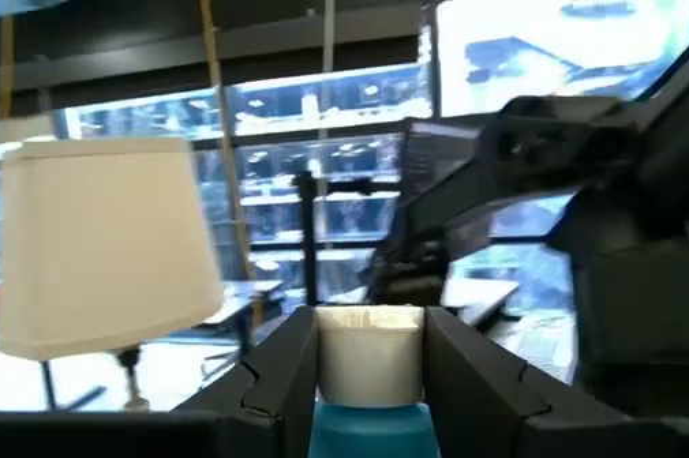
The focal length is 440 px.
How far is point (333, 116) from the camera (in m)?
3.258
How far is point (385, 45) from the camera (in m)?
3.039
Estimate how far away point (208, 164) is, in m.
3.506
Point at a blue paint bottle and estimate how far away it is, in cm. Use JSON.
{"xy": [371, 434], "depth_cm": 9.0}
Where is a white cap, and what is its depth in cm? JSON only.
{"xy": [369, 359], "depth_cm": 9.5}
